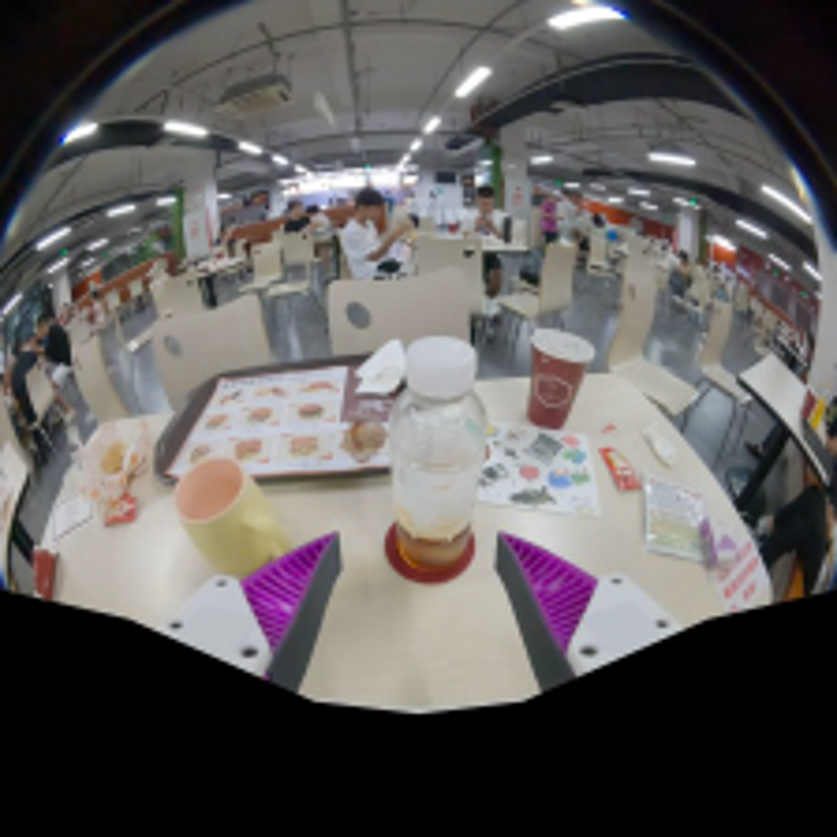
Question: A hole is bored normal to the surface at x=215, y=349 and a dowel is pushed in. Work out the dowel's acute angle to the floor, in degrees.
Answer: 15°

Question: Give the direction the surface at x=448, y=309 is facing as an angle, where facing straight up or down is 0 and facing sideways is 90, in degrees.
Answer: 73°

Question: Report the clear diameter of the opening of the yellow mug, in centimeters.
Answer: 7.7 cm

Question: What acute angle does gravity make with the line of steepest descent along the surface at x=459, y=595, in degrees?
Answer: 90°

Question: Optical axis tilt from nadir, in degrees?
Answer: 52°

